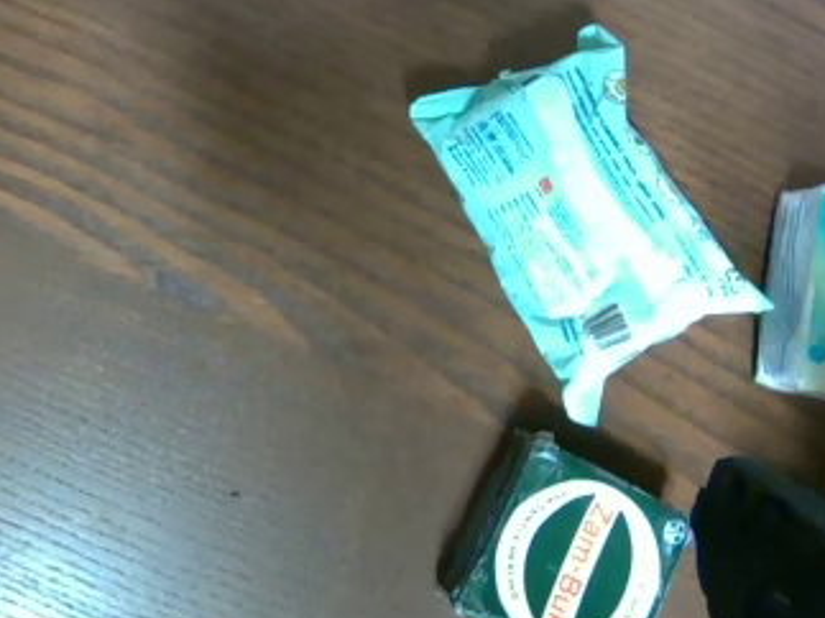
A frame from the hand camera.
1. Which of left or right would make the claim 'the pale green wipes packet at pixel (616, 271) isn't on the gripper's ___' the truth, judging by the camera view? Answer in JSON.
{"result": "left"}
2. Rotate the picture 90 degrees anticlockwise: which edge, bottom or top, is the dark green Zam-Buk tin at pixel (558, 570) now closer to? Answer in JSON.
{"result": "top"}
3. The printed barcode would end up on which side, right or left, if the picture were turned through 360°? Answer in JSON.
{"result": "right"}
